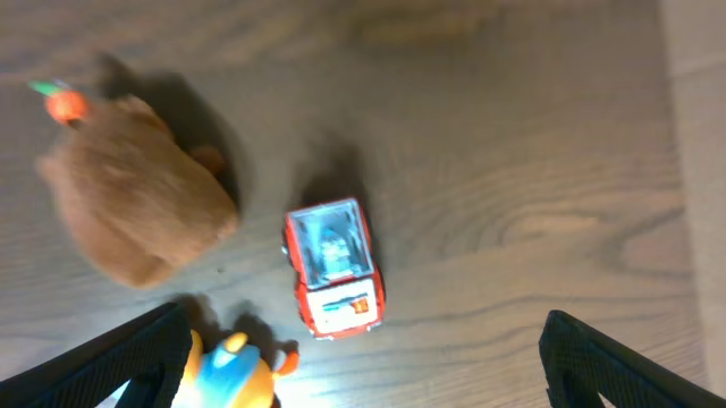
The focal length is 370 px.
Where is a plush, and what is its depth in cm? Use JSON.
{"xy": [144, 205], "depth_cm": 19.9}
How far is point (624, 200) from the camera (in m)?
0.320
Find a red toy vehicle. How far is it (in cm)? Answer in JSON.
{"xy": [326, 237], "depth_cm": 21.4}
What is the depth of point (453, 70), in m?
0.294
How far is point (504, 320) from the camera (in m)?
0.309
